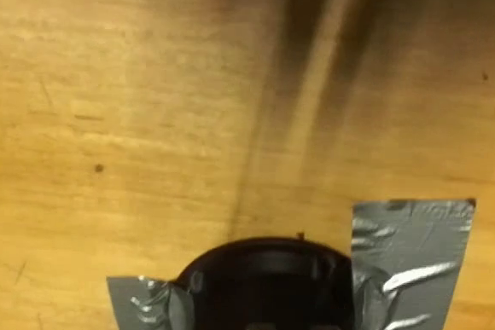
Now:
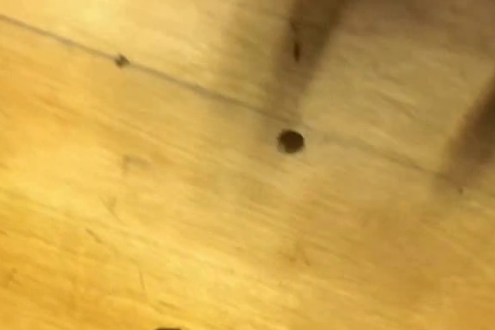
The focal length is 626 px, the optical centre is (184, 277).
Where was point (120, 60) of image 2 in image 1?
out of view
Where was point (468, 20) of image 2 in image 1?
out of view
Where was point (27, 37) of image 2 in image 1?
out of view
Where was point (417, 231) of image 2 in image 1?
out of view
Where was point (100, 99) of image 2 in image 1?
out of view
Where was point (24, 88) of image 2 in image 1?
out of view
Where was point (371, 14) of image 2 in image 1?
out of view
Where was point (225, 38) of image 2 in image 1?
out of view
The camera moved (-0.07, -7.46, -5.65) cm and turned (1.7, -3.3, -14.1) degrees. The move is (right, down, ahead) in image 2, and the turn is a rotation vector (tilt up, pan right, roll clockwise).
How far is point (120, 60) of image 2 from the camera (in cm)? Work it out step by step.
Same point in image 1: out of view, so can't triangulate
Estimated depth ≈ 22.8 cm
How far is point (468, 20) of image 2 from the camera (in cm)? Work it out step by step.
Same point in image 1: out of view, so can't triangulate
Estimated depth ≈ 18.4 cm
